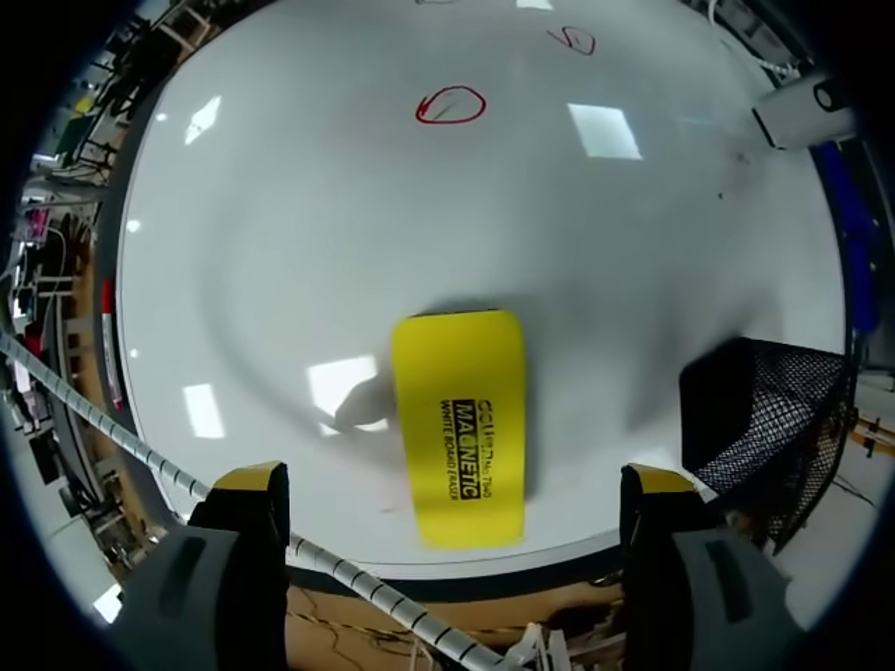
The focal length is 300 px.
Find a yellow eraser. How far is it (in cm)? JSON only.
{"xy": [457, 364], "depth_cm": 10.6}
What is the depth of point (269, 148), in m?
0.13
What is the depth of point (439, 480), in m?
0.11
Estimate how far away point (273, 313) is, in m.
0.14
